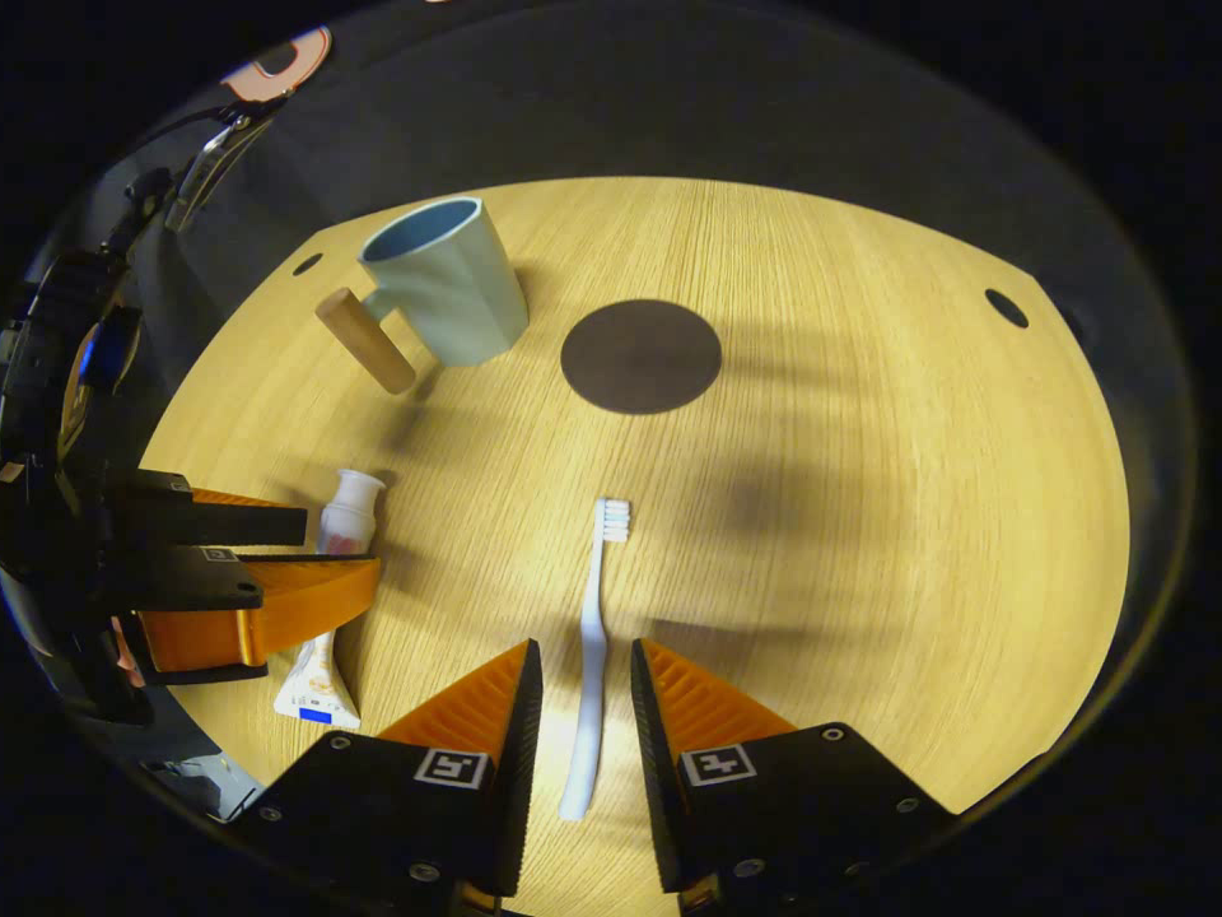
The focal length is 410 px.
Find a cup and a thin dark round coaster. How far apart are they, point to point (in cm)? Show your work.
Cup: at (435, 263), depth ~ 16.9 cm
Thin dark round coaster: at (639, 348), depth ~ 22.9 cm
Difference in the image plane ~ 11.3 cm
Depth difference = 22.9 - 16.9 = 6.0 cm
Straight-line distance = sqrt(difference in the image plane**2 + depth difference**2) = sqrt(11.3**2 + 6.0**2) = 12.8 cm
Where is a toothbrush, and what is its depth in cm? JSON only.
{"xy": [610, 530], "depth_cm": 18.8}
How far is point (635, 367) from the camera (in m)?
0.22
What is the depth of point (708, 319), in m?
0.23
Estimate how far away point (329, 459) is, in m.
0.25
